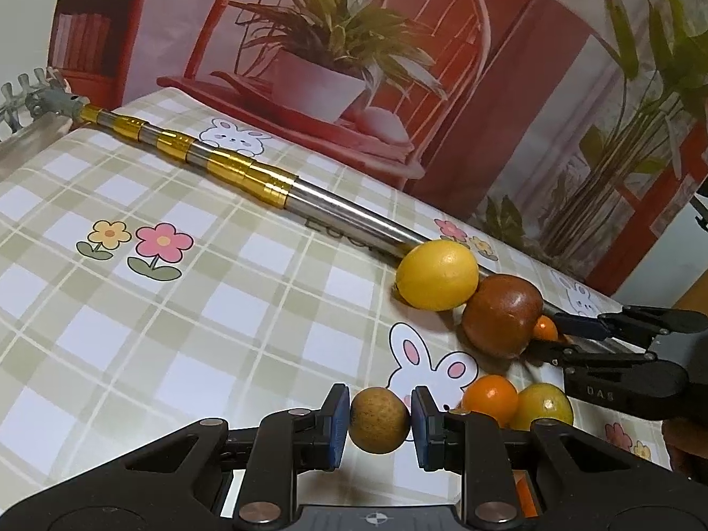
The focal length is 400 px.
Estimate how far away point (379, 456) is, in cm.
20.3
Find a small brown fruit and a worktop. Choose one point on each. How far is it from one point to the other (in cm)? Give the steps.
Small brown fruit: pixel (379, 420), depth ≈ 13.4 cm
Worktop: pixel (118, 312), depth ≈ 18.9 cm
Difference in the image plane ≈ 14.9 cm
Depth difference = 18.9 - 13.4 = 5.5 cm
Distance = sqrt(difference in the image plane^2 + depth difference^2) = sqrt(14.9^2 + 5.5^2) = 15.9 cm
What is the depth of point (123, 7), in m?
0.406
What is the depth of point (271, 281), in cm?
25.9
